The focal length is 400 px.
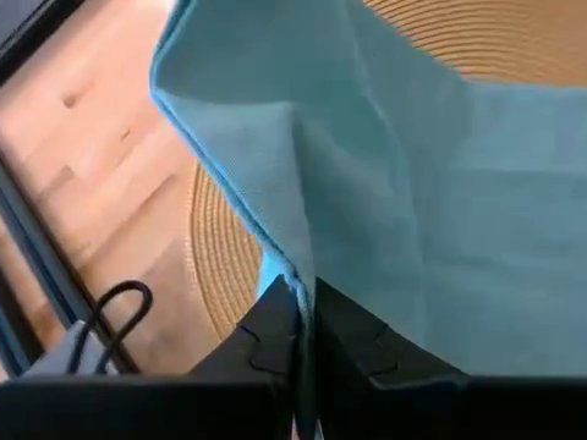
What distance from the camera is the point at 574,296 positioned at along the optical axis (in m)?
0.211

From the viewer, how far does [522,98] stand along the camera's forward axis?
243mm

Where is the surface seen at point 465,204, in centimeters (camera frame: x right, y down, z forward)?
(9.6, -0.9, 23.1)

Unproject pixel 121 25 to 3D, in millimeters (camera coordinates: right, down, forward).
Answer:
(-160, -181, 354)

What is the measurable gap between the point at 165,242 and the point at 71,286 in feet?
0.252

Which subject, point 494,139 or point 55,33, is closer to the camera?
point 494,139

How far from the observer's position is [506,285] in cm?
21.8

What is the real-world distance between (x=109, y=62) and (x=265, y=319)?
35.2cm

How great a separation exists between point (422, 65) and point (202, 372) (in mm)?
240

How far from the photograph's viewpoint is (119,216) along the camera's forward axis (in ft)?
0.959

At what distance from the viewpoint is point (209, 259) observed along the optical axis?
0.867 feet

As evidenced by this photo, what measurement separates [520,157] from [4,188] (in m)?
0.384

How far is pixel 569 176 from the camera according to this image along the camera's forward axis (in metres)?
0.227

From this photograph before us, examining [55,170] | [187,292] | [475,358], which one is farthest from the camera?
[55,170]

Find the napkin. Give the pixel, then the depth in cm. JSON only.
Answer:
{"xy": [286, 262], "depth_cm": 8.6}

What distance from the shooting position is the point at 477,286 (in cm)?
22.0

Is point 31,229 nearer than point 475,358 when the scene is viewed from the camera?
No

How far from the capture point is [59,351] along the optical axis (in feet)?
0.796
